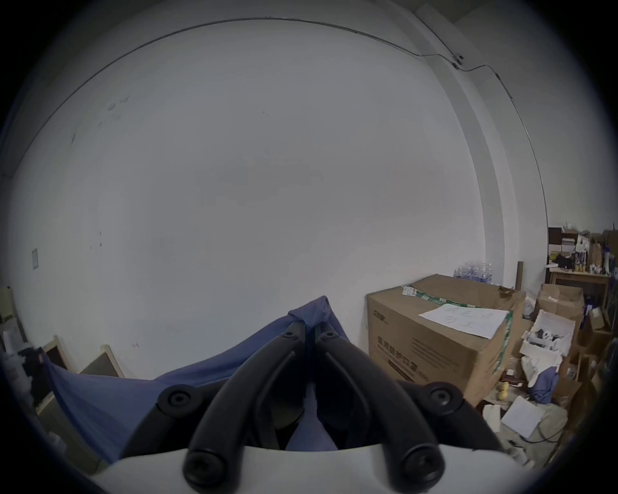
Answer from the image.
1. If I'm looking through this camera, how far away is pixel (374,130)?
Pixel (374,130) sits 86.3 cm from the camera.
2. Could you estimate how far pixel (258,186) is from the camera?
The estimated depth of pixel (258,186) from the camera is 72.5 cm.
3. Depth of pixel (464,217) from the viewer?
The distance from the camera to pixel (464,217) is 110.5 cm.
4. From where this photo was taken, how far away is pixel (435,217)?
Seen from the camera, pixel (435,217) lies at a depth of 98.6 cm.
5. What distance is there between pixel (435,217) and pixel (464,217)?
The Euclidean distance from pixel (435,217) to pixel (464,217) measures 46.0 cm.
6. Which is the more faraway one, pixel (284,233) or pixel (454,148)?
Measured from the camera, the farther of pixel (284,233) and pixel (454,148) is pixel (454,148).
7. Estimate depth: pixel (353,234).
Pixel (353,234) appears at a camera distance of 83.4 cm.
